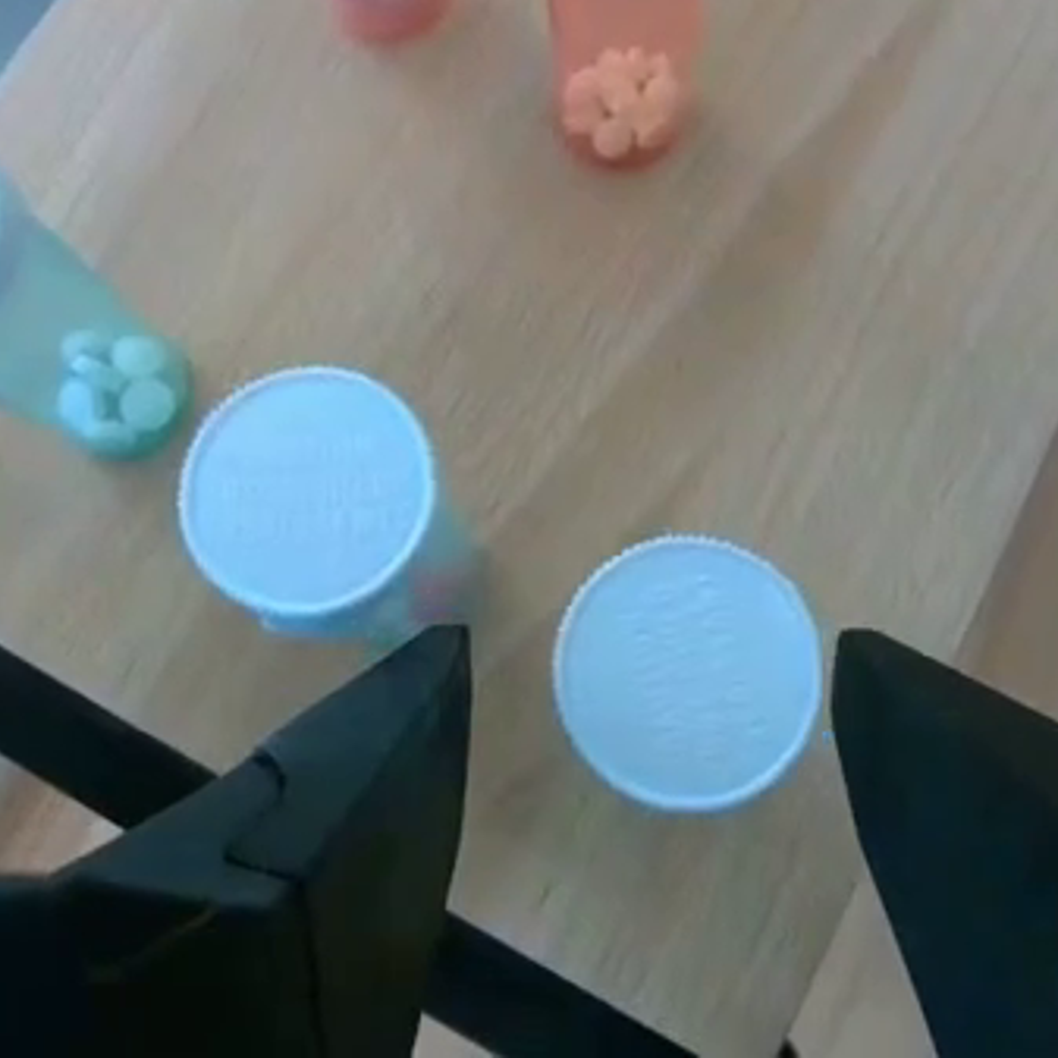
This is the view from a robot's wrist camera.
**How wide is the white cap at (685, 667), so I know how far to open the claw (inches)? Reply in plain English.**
Something like 1.0 inches.

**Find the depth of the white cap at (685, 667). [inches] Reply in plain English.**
About 3.7 inches.

